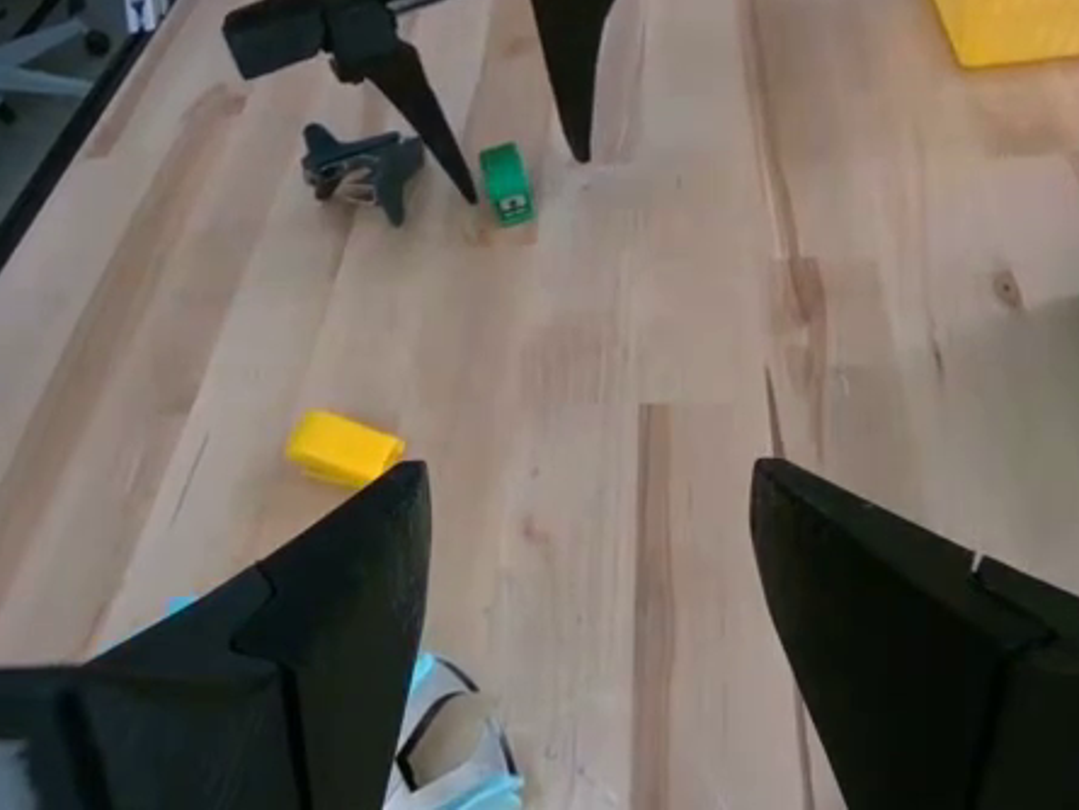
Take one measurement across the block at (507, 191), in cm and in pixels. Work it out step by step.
True size ≈ 3.4 cm
Edges: (497, 147), (516, 225)
Apparent size = √((516 - 497)² + (225 - 147)²) = 80 px
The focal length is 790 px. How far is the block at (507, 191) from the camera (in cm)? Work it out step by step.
Depth = focal length · true size / apparent size = 790 · 3.4 / 80 = 33.6 cm
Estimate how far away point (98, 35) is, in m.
2.359
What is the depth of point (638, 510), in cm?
25.2
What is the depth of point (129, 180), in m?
0.415
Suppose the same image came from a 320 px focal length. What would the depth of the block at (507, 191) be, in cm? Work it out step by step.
Depth = focal length · true size / apparent size = 320 · 3.4 / 80 = 13.6 cm
